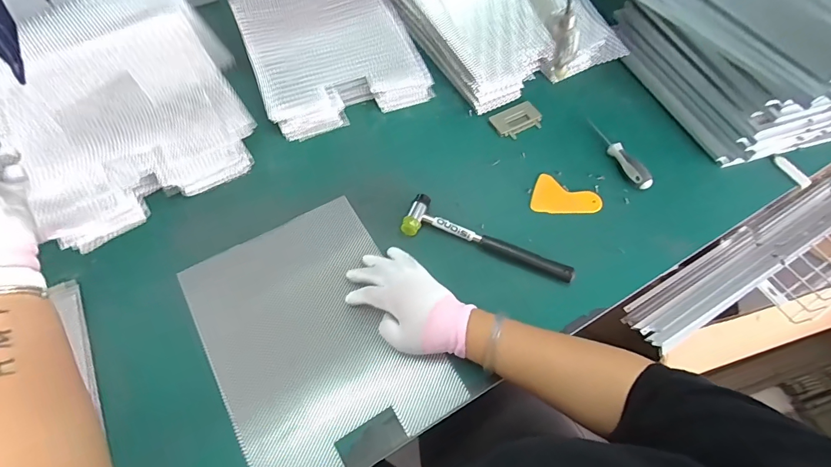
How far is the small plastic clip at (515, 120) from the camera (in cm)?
69.6
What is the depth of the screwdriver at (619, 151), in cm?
66.1
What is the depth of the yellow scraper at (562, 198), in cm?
63.1
